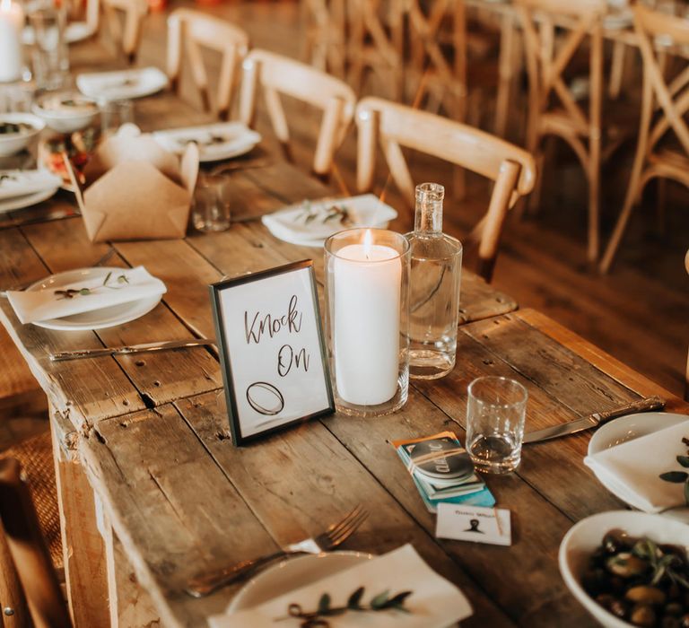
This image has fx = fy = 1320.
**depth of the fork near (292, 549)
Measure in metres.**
1.28m

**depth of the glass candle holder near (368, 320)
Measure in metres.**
1.42m

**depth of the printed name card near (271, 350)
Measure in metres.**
1.41m

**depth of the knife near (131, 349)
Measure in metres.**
1.61m

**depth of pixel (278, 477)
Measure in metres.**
1.38m

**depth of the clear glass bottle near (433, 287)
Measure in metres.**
1.59m

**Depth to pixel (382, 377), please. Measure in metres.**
1.46m

